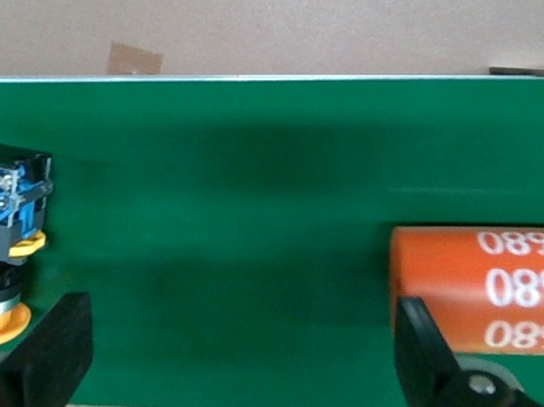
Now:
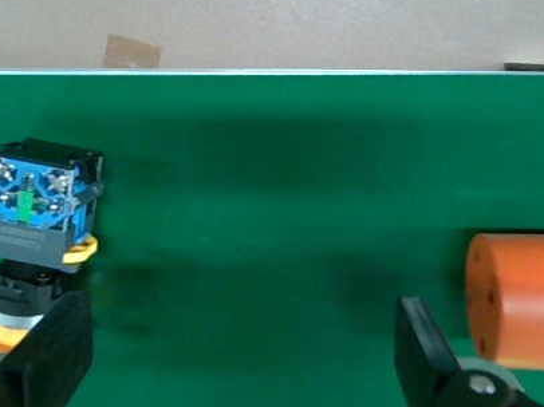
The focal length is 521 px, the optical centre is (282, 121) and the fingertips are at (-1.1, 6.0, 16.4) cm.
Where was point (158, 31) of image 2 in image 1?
[159, 39]
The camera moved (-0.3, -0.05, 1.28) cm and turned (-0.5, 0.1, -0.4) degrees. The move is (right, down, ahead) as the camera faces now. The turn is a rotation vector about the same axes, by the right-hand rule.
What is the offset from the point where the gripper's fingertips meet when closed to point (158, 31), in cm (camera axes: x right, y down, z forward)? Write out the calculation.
Same point in image 1: (159, 39)
Lens distortion: small
Corrected for the turn = (159, 39) rotated by (0.5, -0.1, 0.4) degrees = (158, 33)
Shift in y = 33 − 31 = 2 px, too small to triangulate
Estimated depth ≈ 26.6 cm
Right of the camera = (x − centre x) × depth / focal length = (158 − 282) × 26.6 / 521 = -6.3 cm
Down from the camera = (y − centre y) × depth / focal length = (31 − 121) × 26.6 / 521 = -4.6 cm
Offset = (right, down, depth) − fingertips = (-6.3, -4.6, 26.6) − (-1.1, 6.0, 16.4) = (-5.2, -10.6, 10.2) cm
Is that point where the fingertips would close? no
